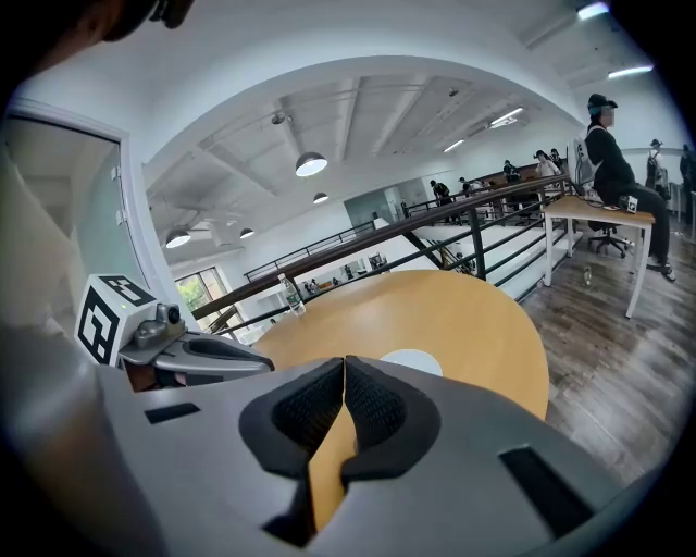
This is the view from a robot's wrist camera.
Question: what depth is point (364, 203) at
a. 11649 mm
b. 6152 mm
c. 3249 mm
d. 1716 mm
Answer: b

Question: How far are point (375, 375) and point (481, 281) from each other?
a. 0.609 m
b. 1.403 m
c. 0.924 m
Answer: a

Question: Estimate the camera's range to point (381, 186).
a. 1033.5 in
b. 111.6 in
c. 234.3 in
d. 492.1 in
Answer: c

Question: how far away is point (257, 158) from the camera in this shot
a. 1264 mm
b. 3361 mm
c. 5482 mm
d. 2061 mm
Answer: b

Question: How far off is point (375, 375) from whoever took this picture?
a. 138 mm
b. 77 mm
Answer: b

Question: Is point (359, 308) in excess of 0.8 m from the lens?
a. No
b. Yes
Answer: a

